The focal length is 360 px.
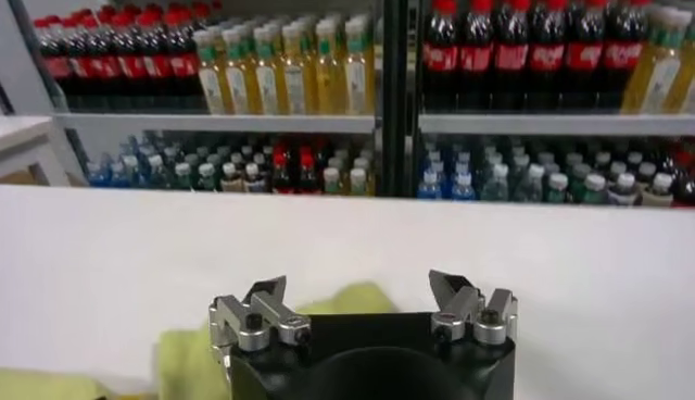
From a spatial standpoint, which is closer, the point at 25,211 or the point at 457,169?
the point at 25,211

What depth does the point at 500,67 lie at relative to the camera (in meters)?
0.76

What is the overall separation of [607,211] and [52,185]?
3.200 feet

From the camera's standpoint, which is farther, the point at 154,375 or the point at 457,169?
the point at 457,169

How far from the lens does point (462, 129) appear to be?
0.79 m

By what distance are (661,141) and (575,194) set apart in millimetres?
307

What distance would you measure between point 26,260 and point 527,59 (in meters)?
0.86

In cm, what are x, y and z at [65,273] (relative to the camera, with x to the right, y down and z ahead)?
(-23.4, 5.6, 29.2)

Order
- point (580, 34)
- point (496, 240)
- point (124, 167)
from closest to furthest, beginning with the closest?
point (496, 240) → point (580, 34) → point (124, 167)

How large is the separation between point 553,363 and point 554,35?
727mm

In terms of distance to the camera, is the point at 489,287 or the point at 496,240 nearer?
the point at 489,287

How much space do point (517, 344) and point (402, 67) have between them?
1.930 feet

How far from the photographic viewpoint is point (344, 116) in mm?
846

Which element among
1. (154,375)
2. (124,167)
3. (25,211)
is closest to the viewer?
(154,375)

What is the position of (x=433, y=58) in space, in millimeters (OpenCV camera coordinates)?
(174, -307, 756)

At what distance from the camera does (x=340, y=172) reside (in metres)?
0.96

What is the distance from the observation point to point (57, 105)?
0.98 m

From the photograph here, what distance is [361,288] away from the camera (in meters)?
0.26

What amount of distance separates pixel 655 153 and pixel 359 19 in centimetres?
80.8

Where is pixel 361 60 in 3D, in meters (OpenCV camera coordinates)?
(0.022, -0.320, 0.802)

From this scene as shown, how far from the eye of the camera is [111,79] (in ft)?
2.98

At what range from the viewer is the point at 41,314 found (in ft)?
0.84

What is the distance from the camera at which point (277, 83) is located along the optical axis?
0.85 meters
